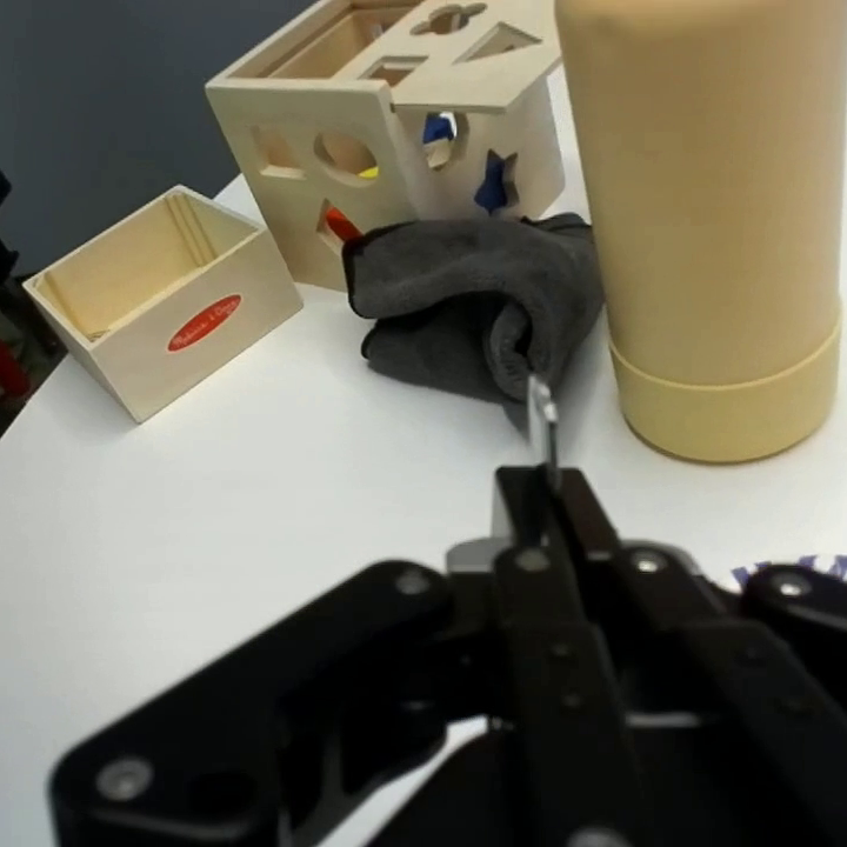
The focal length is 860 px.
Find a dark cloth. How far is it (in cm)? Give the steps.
Location: (479, 289)
Opposite edges: (469, 220), (478, 397)
Size in the image = √((478 − 469)² + (397 − 220)²) = 177 px
Physical size ≈ 9.2 cm
Distance from the camera = focal length × physical size / size in the image = 860 × 9.2 / 177 = 44.7 cm
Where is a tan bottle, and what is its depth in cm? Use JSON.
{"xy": [708, 78], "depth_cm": 25.8}
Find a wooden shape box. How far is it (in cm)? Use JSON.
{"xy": [149, 337], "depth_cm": 51.6}
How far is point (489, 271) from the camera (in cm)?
38.8
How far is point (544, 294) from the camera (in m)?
0.37
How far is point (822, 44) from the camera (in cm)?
25.8
